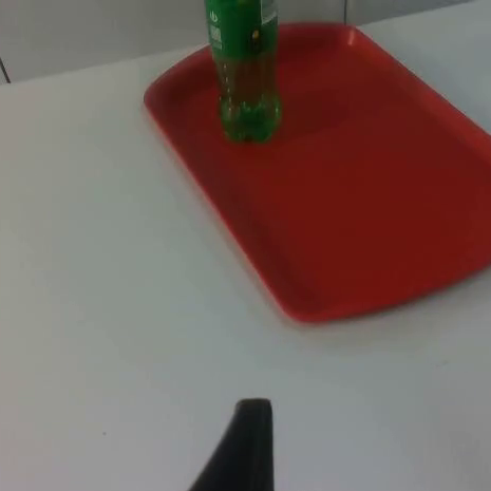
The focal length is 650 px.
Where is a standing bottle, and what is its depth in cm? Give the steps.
Position in the image: (246, 75)
Edge pixels: (215, 72), (275, 70)
Span in the image = sqrt((275 - 215)^2 + (72 - 70)^2) = 60 px
Real span ≈ 5.4 cm
Depth = focal length * real span / span in the image = 650 * 5.4 / 60 = 58.5 cm
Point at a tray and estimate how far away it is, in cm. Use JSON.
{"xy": [393, 210], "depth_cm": 55.9}
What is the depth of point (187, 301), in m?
0.51
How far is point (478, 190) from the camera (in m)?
0.57
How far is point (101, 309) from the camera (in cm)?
50.7
